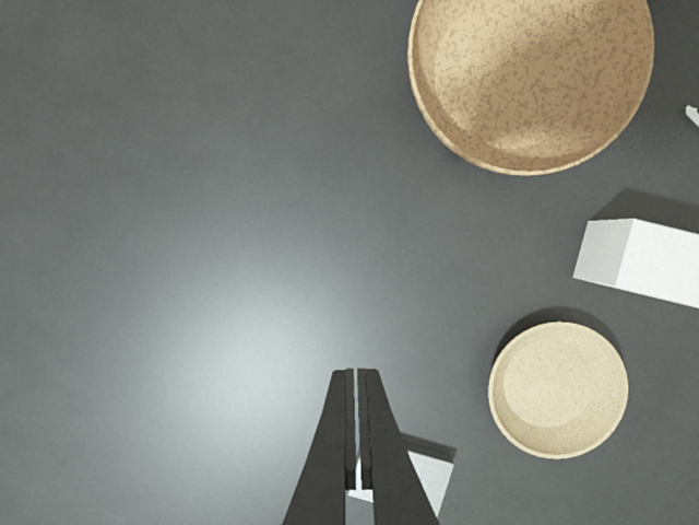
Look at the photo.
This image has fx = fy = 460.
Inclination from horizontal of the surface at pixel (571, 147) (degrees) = 55
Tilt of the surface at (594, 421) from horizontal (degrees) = 50
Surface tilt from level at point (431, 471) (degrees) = 0
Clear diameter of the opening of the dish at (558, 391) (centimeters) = 8
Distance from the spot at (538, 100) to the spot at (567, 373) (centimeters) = 18
